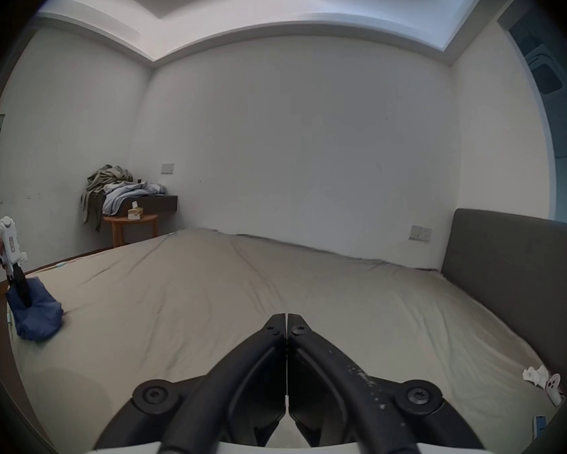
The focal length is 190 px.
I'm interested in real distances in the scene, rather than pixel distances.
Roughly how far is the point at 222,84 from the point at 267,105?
20.79 inches

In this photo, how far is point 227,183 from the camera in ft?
4.747

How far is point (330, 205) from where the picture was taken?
1303mm

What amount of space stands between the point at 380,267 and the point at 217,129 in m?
1.632

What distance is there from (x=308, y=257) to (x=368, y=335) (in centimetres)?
71.9

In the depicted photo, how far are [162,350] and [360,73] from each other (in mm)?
1898

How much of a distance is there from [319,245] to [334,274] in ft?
1.447

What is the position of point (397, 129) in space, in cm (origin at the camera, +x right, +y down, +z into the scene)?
(83.0, -72.6, 111.0)

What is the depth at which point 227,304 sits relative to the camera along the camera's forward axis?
0.560 m

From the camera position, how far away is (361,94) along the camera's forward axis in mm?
1129

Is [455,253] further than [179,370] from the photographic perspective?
Yes

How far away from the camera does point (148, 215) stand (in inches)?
46.56

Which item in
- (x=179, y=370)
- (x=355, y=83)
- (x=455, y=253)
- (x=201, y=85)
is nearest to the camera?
(x=179, y=370)

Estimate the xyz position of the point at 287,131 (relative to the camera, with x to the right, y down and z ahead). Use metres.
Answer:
(0.023, -0.708, 1.292)

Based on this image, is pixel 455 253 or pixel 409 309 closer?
pixel 409 309

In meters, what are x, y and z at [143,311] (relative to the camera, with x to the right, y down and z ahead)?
(-0.413, 0.241, 0.421)

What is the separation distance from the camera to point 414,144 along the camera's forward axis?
1.096 m

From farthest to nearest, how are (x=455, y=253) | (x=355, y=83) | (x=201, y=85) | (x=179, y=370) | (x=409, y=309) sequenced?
1. (x=201, y=85)
2. (x=355, y=83)
3. (x=455, y=253)
4. (x=409, y=309)
5. (x=179, y=370)

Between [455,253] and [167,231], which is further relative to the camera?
[167,231]

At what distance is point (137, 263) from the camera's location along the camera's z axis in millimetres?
684

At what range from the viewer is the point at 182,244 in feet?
3.465

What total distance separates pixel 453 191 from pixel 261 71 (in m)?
1.831

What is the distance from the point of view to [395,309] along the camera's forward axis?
618 millimetres
